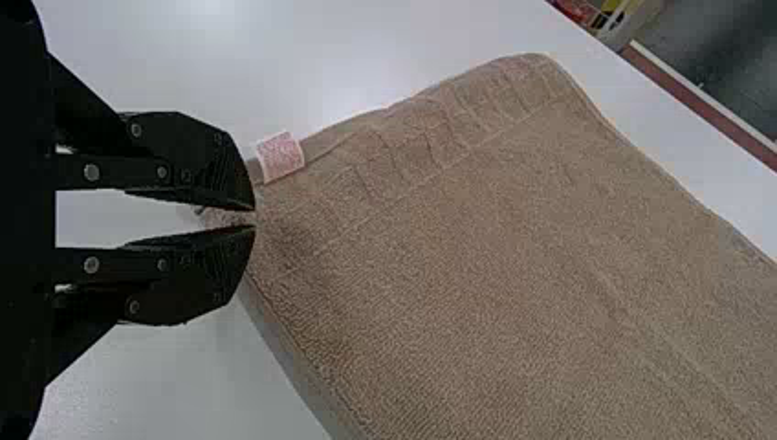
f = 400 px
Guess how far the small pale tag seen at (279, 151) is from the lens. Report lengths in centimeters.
24.9 cm, roughly.
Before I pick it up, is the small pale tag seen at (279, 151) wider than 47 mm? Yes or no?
No
